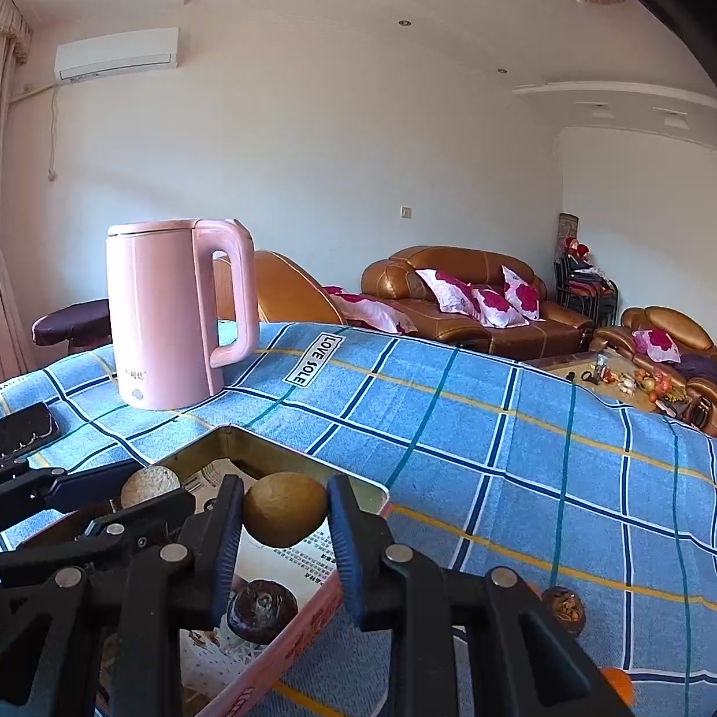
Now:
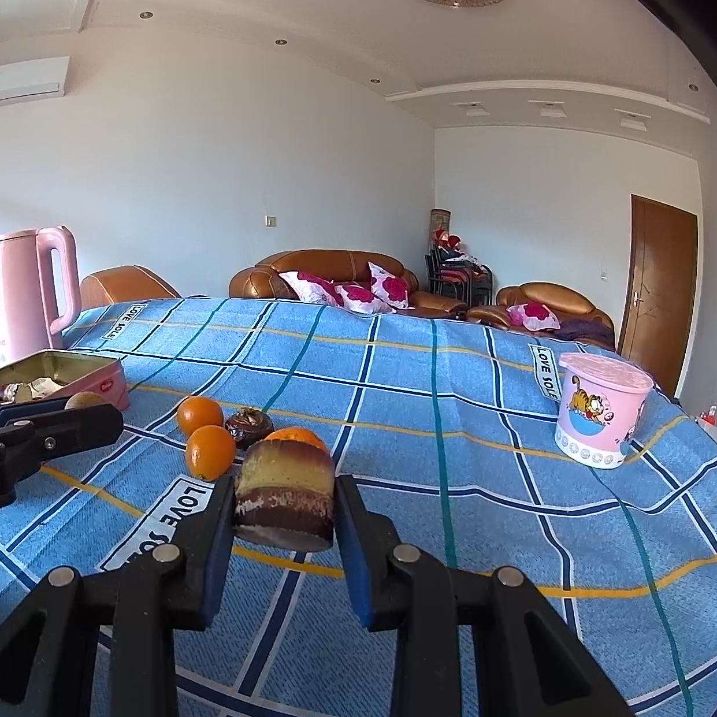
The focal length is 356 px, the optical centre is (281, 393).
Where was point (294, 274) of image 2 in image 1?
[431, 273]
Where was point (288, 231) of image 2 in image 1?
[421, 225]
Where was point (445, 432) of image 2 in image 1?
[688, 595]
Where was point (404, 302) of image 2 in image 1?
[535, 313]
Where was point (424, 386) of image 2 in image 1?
[669, 521]
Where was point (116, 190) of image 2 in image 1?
[242, 168]
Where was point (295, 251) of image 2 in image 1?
[430, 247]
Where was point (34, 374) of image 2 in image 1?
[208, 455]
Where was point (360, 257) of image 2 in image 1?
[494, 259]
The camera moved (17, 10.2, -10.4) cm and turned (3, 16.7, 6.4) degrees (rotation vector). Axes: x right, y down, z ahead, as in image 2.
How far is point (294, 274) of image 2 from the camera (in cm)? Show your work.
Match in image 1: (431, 273)
Lens distortion: too large to triangulate
Estimated depth ≈ 247.0 cm
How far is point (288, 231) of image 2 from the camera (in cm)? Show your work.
Match in image 1: (421, 225)
Lens distortion: too large to triangulate
Estimated depth ≈ 283.1 cm
